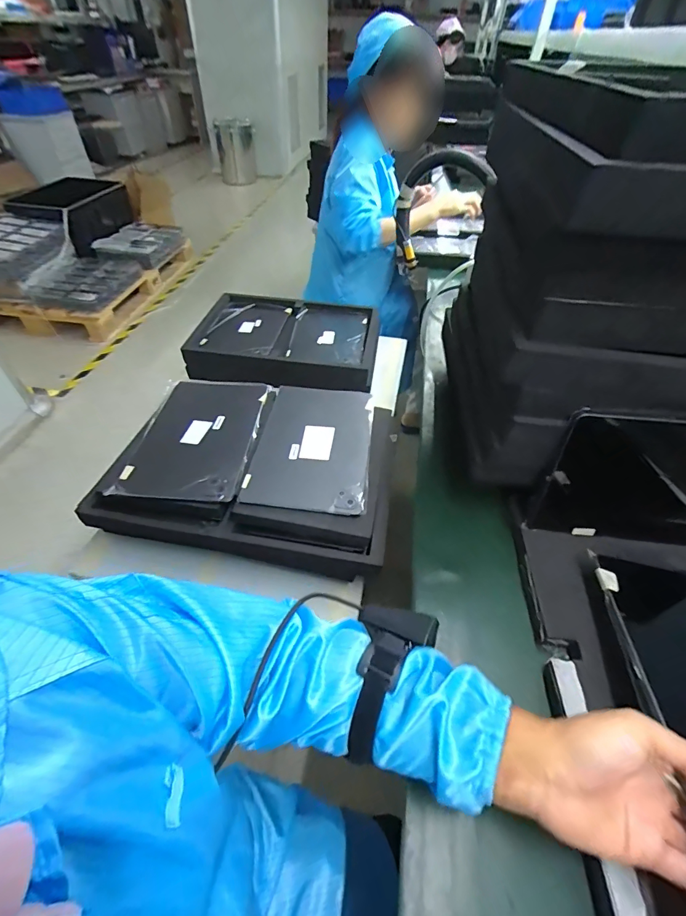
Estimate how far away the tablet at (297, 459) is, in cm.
62.0
